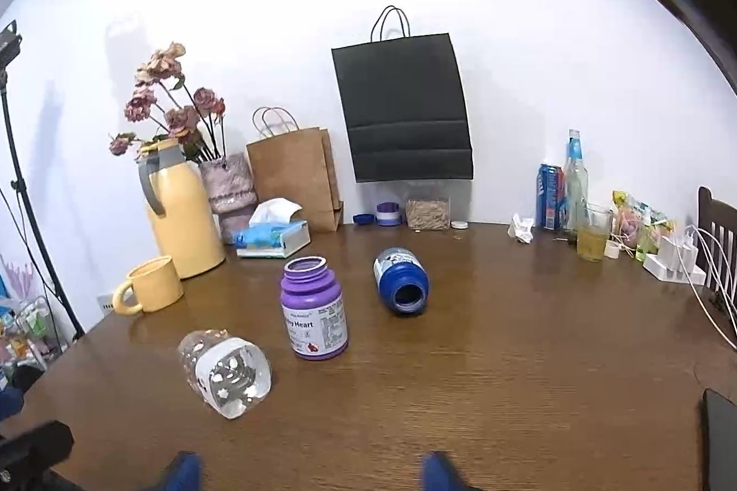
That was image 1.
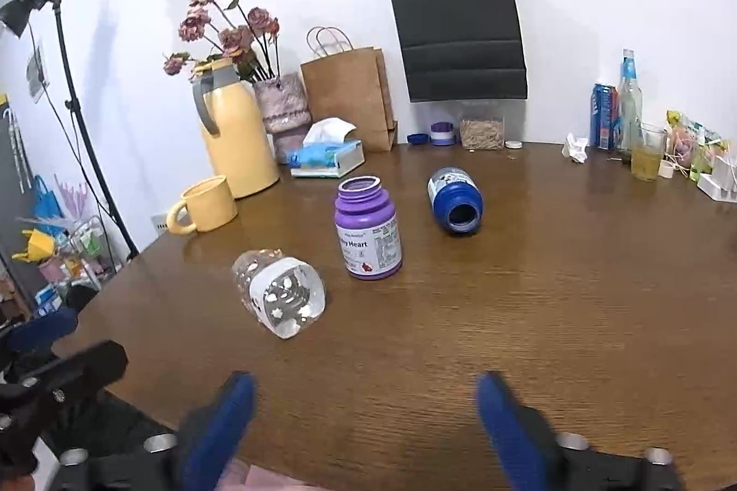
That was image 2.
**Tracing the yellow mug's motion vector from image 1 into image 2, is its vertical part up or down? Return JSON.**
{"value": "up"}

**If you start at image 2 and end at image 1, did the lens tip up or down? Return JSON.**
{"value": "up"}

